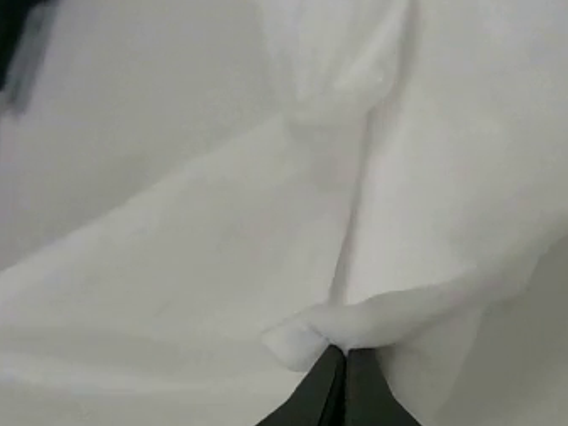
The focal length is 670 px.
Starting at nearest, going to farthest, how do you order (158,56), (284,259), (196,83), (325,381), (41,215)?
(325,381) < (284,259) < (196,83) < (158,56) < (41,215)

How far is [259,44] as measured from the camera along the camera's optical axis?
1.433 ft

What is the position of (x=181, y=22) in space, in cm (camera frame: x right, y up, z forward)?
(-7.4, 14.0, 52.0)

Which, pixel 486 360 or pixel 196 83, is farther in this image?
pixel 196 83

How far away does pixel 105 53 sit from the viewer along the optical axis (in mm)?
617

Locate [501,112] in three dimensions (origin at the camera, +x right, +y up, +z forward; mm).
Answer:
(93, 43, 281)

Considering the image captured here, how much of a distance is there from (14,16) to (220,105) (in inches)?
14.33

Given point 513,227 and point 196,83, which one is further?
point 196,83

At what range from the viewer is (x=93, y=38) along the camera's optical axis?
0.64 metres

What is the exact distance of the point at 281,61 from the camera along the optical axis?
1.318 ft

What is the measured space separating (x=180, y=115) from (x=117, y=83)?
0.11m

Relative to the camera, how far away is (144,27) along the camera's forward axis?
565 millimetres

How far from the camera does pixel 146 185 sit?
524mm

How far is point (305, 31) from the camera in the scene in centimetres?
38.3

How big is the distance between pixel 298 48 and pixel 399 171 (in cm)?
11.6

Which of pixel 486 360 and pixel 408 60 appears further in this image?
pixel 408 60

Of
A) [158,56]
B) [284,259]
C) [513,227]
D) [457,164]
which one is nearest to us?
[513,227]

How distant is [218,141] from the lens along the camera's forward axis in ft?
1.50

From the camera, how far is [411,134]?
1.025 ft

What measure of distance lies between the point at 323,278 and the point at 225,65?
0.674ft

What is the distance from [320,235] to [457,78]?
9.7 centimetres

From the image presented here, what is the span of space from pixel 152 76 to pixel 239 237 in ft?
0.83

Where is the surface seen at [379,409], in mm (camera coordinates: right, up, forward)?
(15, -30, 99)
